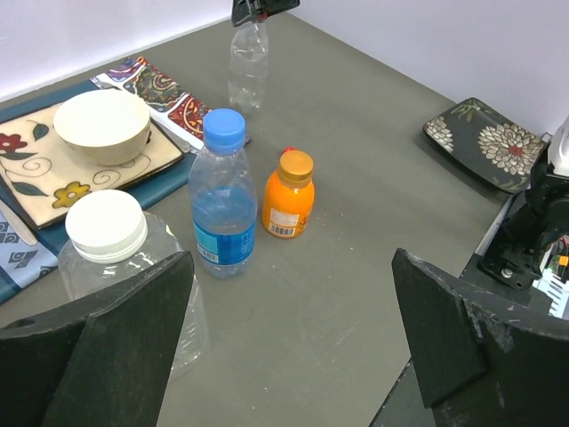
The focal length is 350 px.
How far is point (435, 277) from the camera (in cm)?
10.8
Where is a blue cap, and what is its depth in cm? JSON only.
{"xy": [224, 124], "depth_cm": 26.1}
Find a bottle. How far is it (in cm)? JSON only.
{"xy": [220, 182], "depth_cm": 29.1}
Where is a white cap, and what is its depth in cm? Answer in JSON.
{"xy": [105, 222], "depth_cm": 18.8}
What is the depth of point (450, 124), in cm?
65.1
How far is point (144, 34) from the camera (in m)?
0.71
